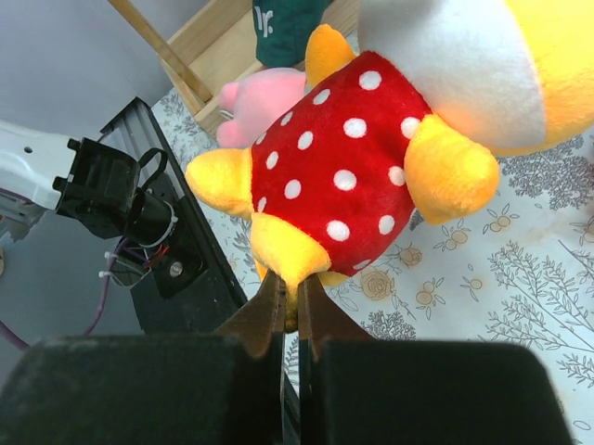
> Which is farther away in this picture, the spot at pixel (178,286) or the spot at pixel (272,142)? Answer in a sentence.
The spot at pixel (178,286) is the farther one.
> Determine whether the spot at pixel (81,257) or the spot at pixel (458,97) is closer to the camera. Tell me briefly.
Closer: the spot at pixel (458,97)
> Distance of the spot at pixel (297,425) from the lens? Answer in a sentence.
It's about 30.7 cm away.
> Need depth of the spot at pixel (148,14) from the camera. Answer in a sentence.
I'd estimate 58.1 cm.
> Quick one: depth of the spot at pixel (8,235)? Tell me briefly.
Roughly 68.1 cm.
